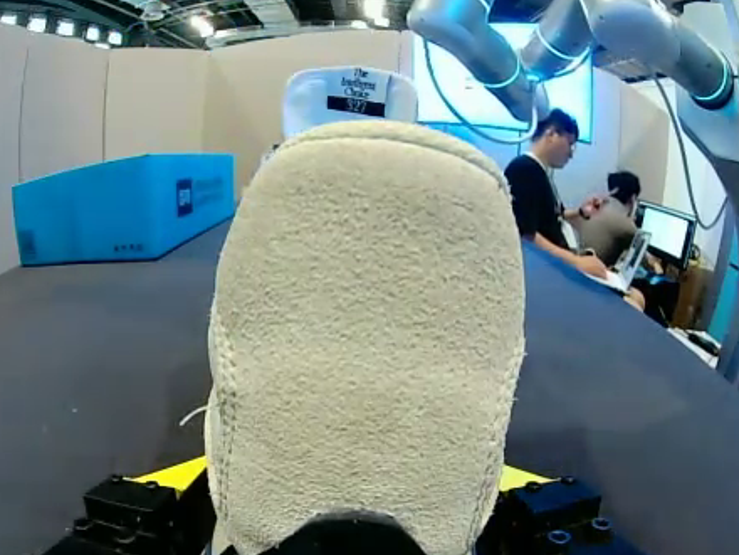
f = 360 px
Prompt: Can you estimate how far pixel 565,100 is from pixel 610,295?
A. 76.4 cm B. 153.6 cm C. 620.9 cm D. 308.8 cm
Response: B.

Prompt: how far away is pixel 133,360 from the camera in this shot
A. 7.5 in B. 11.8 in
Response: A.

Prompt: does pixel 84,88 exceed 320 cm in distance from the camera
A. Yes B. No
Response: B.

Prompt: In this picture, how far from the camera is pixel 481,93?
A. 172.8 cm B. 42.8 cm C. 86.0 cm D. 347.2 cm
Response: A.

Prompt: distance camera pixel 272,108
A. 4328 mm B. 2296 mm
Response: B.

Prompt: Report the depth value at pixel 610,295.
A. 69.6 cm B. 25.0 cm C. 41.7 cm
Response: C.

